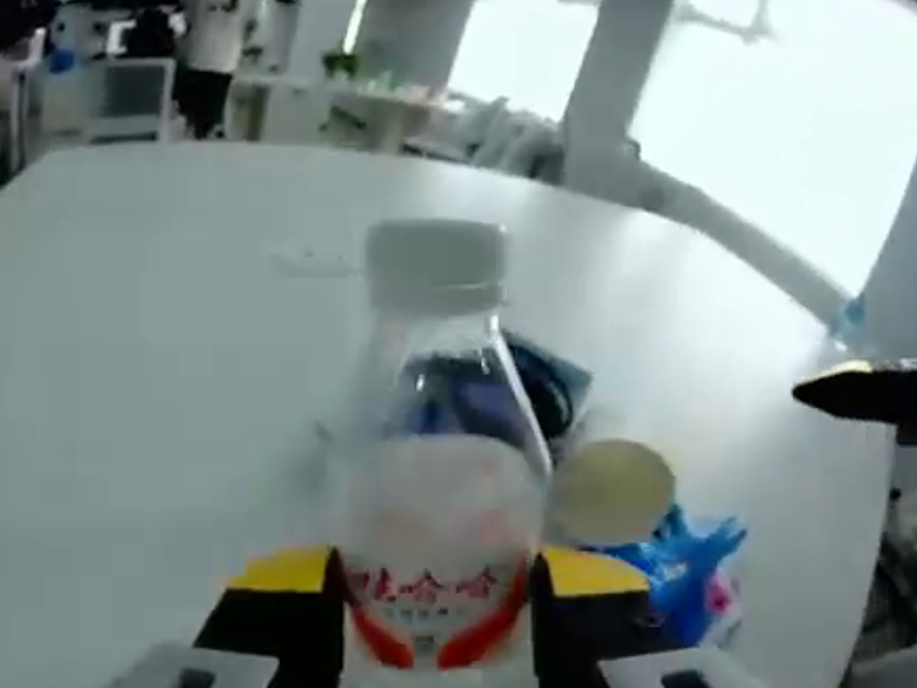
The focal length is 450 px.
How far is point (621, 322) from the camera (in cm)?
53.1
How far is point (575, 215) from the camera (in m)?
1.000
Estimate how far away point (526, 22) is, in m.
2.955
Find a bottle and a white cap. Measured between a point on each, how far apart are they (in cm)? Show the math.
Bottle: pixel (444, 459), depth ~ 8.6 cm
White cap: pixel (430, 268), depth ~ 7.7 cm
Gap in the image plane ~ 3.6 cm
Depth gap = 8.6 - 7.7 = 0.9 cm
Distance = sqrt(gap in the image plane**2 + depth gap**2) = sqrt(3.6**2 + 0.9**2) = 3.7 cm
